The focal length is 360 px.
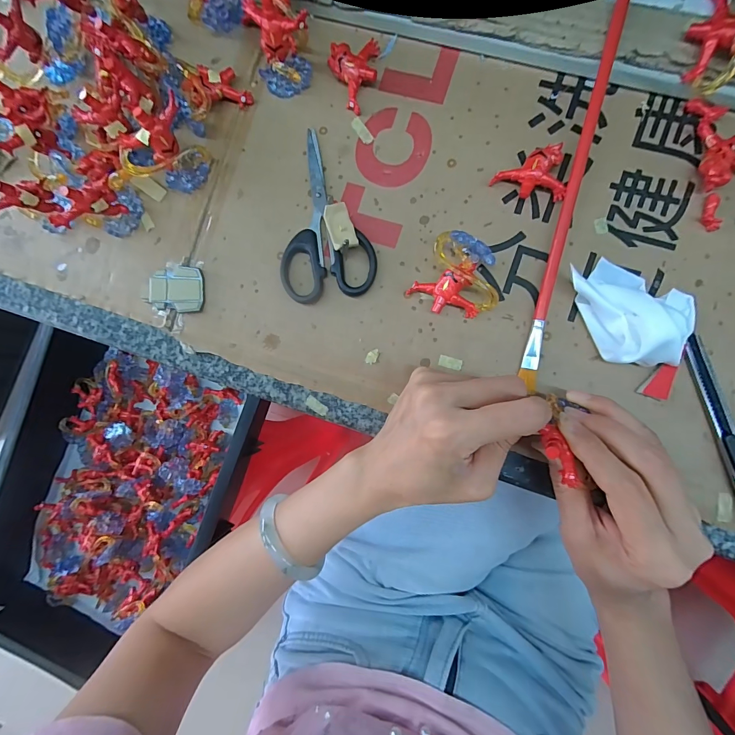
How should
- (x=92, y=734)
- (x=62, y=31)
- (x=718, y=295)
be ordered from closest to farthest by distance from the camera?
(x=92, y=734), (x=718, y=295), (x=62, y=31)

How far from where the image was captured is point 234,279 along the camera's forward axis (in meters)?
0.276

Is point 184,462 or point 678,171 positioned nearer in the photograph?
point 678,171

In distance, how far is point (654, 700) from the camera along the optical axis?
0.218 metres

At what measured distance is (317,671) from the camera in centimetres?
31.0

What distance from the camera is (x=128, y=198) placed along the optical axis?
29.1 centimetres

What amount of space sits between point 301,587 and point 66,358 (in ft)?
1.438

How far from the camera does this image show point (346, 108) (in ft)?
0.898

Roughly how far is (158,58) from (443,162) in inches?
8.73

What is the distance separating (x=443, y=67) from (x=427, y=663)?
1.514 feet

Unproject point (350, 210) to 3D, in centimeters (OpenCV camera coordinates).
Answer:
(-1.2, -11.4, 26.7)

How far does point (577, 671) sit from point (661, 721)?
5.15 inches

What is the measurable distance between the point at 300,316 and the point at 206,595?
0.219 m

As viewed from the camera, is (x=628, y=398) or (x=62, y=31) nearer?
(x=628, y=398)

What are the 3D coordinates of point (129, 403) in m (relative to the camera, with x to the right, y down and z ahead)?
(-0.350, 0.054, 0.539)

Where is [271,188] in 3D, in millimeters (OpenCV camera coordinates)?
(-71, -133, 275)

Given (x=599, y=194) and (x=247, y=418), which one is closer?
(x=599, y=194)

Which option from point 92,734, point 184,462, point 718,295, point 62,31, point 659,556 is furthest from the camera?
point 184,462

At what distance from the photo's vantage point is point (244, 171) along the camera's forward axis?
11.01 inches

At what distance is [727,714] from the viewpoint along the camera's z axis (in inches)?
18.78

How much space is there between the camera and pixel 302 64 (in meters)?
0.277

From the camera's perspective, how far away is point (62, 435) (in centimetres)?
53.3

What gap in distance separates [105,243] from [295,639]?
396 mm
